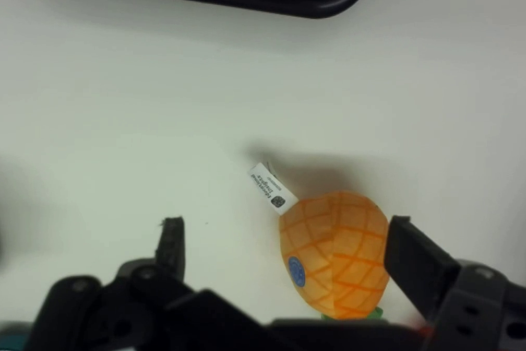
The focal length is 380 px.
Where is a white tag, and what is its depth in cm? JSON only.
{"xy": [281, 199], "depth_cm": 29.4}
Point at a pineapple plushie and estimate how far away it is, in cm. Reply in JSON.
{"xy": [334, 224], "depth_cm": 25.9}
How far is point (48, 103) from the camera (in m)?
0.32
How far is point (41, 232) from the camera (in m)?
0.36
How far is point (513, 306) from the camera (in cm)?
11.0
